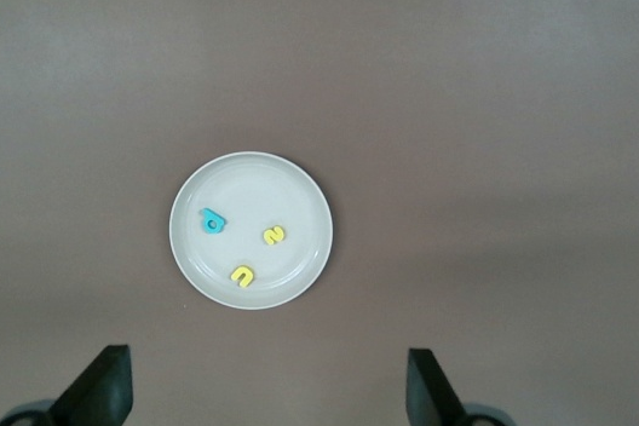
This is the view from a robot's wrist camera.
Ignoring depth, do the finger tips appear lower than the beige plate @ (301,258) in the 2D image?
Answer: Yes
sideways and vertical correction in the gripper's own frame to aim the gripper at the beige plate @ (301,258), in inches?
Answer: Right by 0.5 inches / down by 3.1 inches
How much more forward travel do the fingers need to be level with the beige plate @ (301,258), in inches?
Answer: 16.5 inches
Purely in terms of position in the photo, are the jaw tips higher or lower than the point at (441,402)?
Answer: Higher
